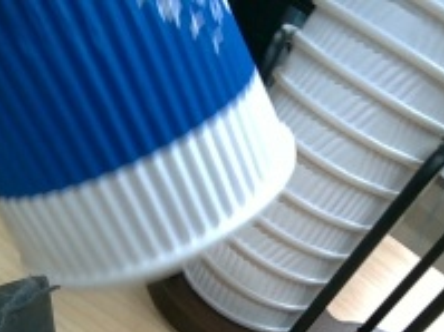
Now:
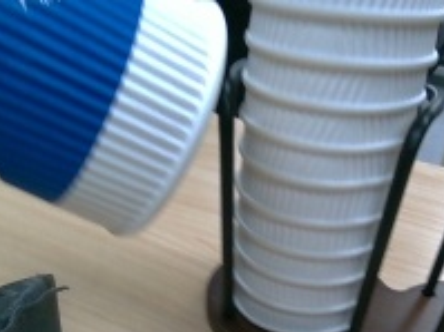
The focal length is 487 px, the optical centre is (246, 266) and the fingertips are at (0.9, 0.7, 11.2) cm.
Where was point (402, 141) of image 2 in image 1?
[422, 162]
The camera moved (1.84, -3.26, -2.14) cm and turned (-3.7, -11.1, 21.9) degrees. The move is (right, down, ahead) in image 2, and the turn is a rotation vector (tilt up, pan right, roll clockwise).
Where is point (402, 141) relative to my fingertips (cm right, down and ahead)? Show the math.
Match in image 1: (422, 162)
Lens distortion: small
With the camera's turn undone = (422, 162) rotated by (3.7, 11.1, -21.9) degrees = (475, 35)
Parallax in y = 35 - 141 = -106 px
Pixels from centre = 35 - 266 = -231 px
Depth = (focal length × move down - pixels from centre × move ahead) / parallax = (487 × (-3.26) - (-231) × (-2.14)) / (-106) = (-1587.62 - 494.34) / (-106) = -2081.96 / (-106) = 19.6 cm
Right of the camera = (x - centre x) × depth / focal length = (402 - 246) × 19.6 / 487 = 6.3 cm
Down from the camera = (y - centre y) × depth / focal length = (141 - 266) × 19.6 / 487 = -5.0 cm
From the fingertips = (right, down, depth) - fingertips = (6.3, -5.0, 19.6) - (0.9, 0.7, 11.2) = (5.4, -5.7, 8.4) cm
Between the fingers? no
